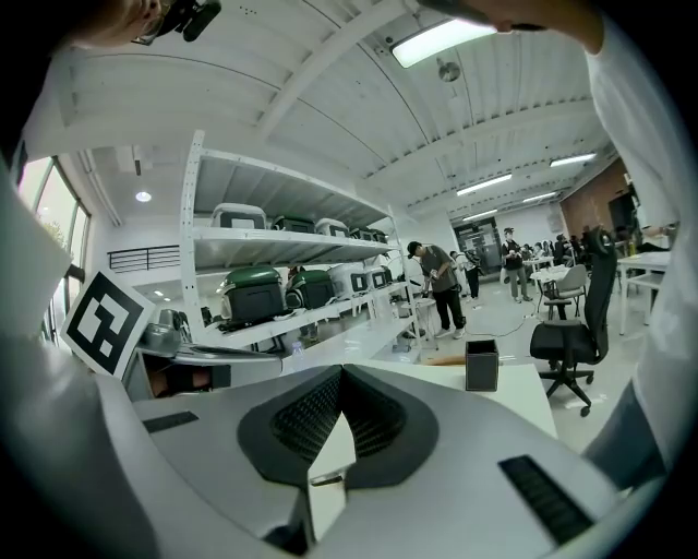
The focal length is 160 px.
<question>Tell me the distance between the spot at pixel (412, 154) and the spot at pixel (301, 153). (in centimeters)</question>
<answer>Estimated: 163.0 cm.</answer>
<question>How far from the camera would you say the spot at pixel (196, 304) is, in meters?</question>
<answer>0.448 m from the camera.</answer>
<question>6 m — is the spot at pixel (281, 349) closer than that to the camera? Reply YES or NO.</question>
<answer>YES.</answer>
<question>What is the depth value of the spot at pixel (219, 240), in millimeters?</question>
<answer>I'd estimate 554 mm.</answer>
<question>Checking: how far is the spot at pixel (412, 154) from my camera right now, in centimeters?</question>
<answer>The camera is 200.6 cm from the spot at pixel (412, 154).</answer>
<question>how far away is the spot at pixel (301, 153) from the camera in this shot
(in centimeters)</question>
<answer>The camera is 160.5 cm from the spot at pixel (301, 153).</answer>
